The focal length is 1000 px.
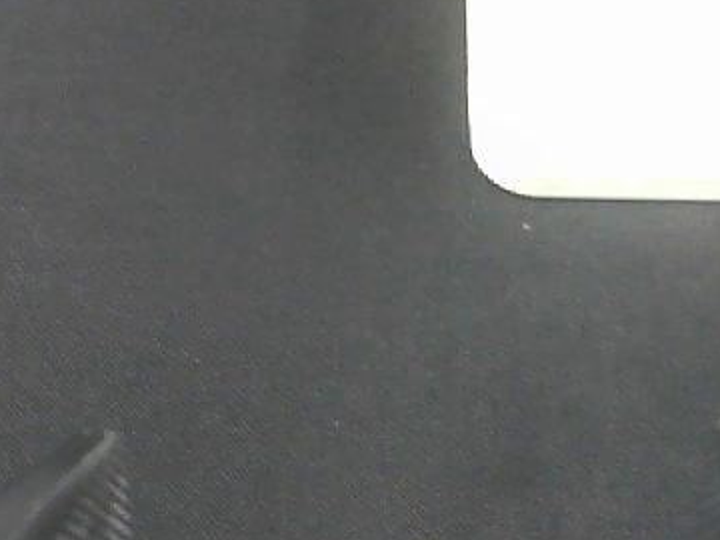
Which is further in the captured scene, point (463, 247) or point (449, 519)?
point (463, 247)

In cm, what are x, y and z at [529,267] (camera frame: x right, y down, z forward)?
(7.5, -0.1, 44.3)

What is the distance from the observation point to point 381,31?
1.781 feet

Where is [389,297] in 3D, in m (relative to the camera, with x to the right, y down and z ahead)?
(0.013, 0.012, 0.436)

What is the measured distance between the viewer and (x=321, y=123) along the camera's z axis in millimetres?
502

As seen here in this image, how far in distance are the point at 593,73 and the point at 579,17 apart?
1.22 inches

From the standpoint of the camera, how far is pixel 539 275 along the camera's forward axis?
1.445ft

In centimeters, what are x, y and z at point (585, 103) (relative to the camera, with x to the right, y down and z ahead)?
(9.3, -6.9, 40.6)

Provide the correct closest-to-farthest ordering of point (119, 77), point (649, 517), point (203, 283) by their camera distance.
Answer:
point (649, 517) < point (203, 283) < point (119, 77)

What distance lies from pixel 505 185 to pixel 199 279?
14.7 centimetres

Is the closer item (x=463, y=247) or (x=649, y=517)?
(x=649, y=517)

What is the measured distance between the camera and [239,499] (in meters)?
0.384

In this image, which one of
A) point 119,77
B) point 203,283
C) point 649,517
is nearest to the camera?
point 649,517

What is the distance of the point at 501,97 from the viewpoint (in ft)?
1.357

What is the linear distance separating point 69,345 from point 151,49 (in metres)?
0.187

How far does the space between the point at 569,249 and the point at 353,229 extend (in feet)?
0.325

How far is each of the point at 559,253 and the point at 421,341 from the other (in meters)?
0.078

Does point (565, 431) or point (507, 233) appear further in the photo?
point (507, 233)

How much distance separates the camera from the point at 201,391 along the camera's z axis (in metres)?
0.413

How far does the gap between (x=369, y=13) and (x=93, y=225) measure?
19.6 centimetres

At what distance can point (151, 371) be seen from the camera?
41.9cm

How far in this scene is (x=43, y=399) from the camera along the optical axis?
0.413m

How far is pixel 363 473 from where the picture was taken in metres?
0.387
